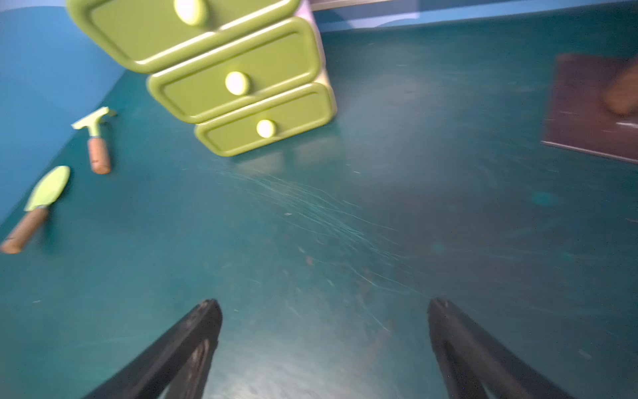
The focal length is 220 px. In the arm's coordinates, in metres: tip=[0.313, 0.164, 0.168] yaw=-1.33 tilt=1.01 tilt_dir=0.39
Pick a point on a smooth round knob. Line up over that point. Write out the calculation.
Smooth round knob: pixel (266, 128)
Spot straight below the gripper: (355, 326)
Error right in the picture ≈ -0.103 m
Error up in the picture ≈ 0.228 m
Picture right, in the arm's axes = (cos(yaw), sin(yaw)) = (cos(-1.33), sin(-1.33)) = (0.238, -0.971)
Picture up, in the arm's axes = (-sin(yaw), cos(yaw)) = (0.971, 0.238)
Move = error right × picture right + error up × picture up = -0.103 × (0.238, -0.971) + 0.228 × (0.971, 0.238) = (0.197, 0.154) m
Target = tip + move = (0.313, 0.164) + (0.197, 0.154) = (0.510, 0.318) m
Distance to move = √(0.197² + 0.154²) = 0.250 m
Lined up before the move (within 0.02 m)? 0.250 ≥ 0.02, so no
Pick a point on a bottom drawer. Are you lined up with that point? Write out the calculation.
Bottom drawer: pixel (300, 110)
Spot straight below the gripper: (355, 326)
Error right in the picture ≈ -0.053 m
Error up in the picture ≈ 0.247 m
Picture right, in the arm's axes = (cos(yaw), sin(yaw)) = (cos(-1.33), sin(-1.33)) = (0.238, -0.971)
Picture up, in the arm's axes = (-sin(yaw), cos(yaw)) = (0.971, 0.238)
Move = error right × picture right + error up × picture up = -0.053 × (0.238, -0.971) + 0.247 × (0.971, 0.238) = (0.227, 0.110) m
Target = tip + move = (0.313, 0.164) + (0.227, 0.110) = (0.540, 0.274) m
Distance to move = √(0.227² + 0.110²) = 0.252 m
Lined up (within 0.02 m)? 0.252 ≥ 0.02, so no
